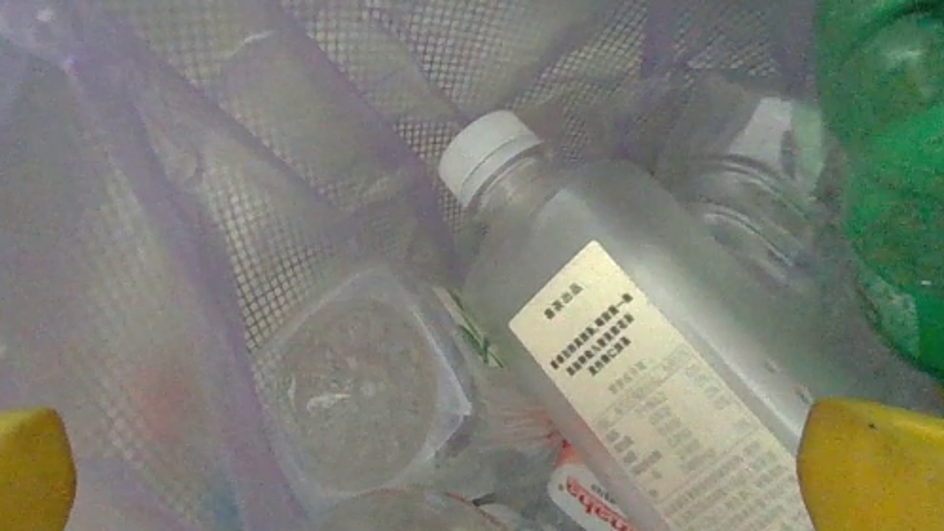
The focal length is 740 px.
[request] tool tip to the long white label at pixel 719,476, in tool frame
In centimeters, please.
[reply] Right by 6.2 centimeters, down by 5.9 centimeters and forward by 4.6 centimeters.
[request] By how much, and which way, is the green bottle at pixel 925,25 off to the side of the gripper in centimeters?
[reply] Right by 9.0 centimeters.
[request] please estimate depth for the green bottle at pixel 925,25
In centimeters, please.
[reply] Approximately 13.4 centimeters.
